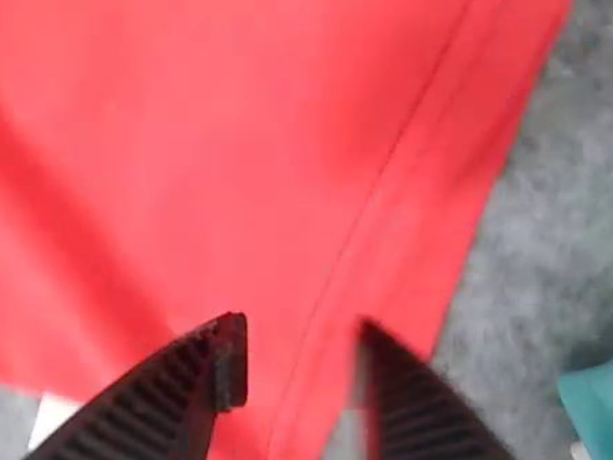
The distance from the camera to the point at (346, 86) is 15cm.
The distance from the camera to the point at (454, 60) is 15cm.
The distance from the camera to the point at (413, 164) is 16cm.
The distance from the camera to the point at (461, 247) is 17cm.
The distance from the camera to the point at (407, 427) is 10cm.
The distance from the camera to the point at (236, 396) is 12cm.
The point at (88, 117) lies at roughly 16cm from the camera.
